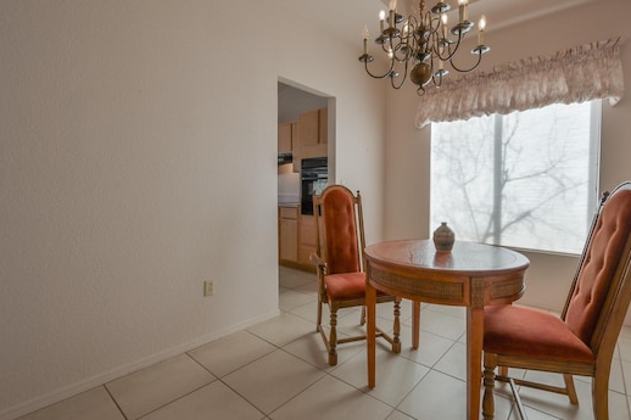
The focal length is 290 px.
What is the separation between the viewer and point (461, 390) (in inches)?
62.7

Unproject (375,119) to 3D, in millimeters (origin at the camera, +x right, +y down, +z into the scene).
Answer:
(776, -1139, 3608)

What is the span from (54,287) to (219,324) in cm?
103

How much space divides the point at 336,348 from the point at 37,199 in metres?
1.93

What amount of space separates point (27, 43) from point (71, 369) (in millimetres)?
1683

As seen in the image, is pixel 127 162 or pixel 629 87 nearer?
pixel 127 162

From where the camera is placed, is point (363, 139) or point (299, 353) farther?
point (363, 139)

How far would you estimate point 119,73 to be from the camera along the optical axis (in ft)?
5.82

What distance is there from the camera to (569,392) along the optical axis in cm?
143

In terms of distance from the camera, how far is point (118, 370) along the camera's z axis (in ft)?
6.04

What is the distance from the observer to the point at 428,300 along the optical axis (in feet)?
4.35

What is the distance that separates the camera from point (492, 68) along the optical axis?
277 cm

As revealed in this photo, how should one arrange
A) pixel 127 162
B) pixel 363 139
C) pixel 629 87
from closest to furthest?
pixel 127 162 < pixel 629 87 < pixel 363 139

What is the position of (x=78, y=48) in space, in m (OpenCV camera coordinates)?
(-1.25, -0.87, 1.64)

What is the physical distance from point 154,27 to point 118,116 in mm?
622

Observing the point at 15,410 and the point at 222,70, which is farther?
the point at 222,70

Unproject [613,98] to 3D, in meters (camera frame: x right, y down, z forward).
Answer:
(2.44, -0.92, 2.20)

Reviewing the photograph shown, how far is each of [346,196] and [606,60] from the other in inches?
94.3

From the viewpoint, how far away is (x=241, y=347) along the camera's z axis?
84.4 inches

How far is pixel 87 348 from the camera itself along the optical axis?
5.72 feet

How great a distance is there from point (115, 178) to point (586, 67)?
362cm

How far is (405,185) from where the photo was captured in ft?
11.8

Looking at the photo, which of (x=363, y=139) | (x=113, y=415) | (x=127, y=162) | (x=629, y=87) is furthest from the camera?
(x=363, y=139)
